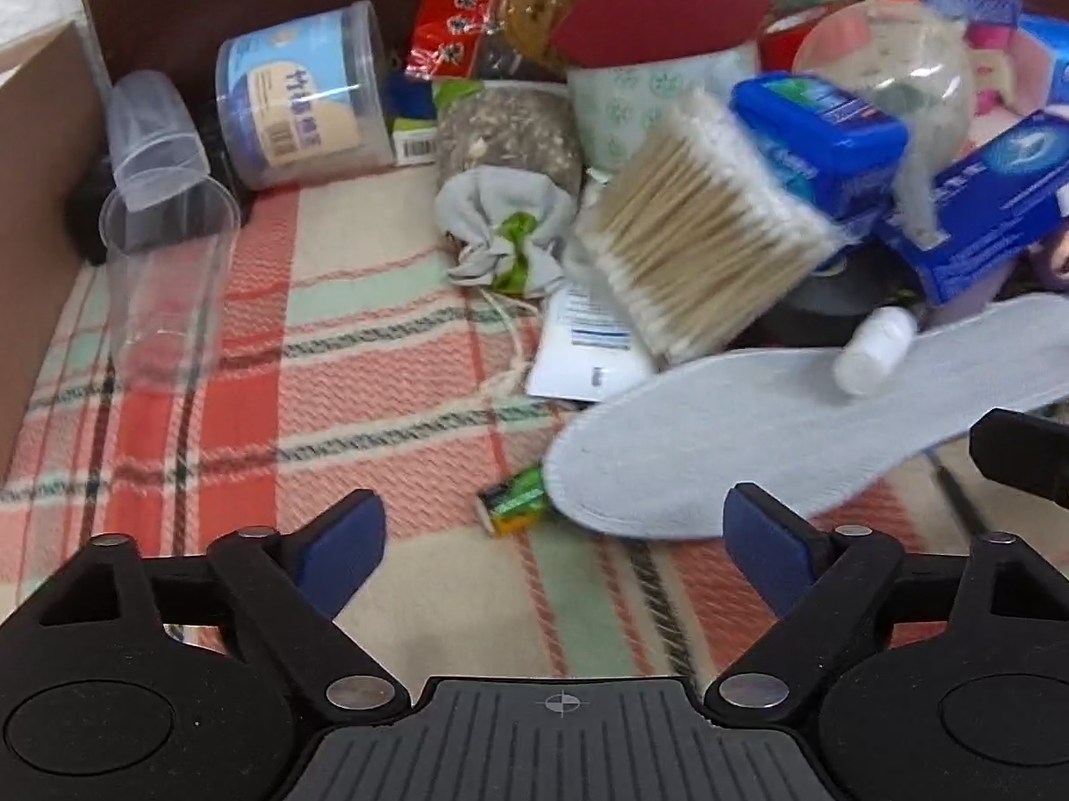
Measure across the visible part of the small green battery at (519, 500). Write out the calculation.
True size ~ 2.2 cm
Opposite edges: (481, 520), (544, 488)
Apparent size = sqrt((544 - 481)**2 + (520 - 488)**2) = 71 px
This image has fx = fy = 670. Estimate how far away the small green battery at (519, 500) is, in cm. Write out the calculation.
Distance from the camera = focal length * true size / apparent size = 670 * 2.2 / 71 = 20.8 cm
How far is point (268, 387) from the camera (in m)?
0.244
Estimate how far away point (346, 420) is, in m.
0.235
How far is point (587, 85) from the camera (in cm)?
27.4
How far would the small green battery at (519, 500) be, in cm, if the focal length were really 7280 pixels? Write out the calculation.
Distance from the camera = focal length * true size / apparent size = 7280 * 2.2 / 71 = 225.6 cm
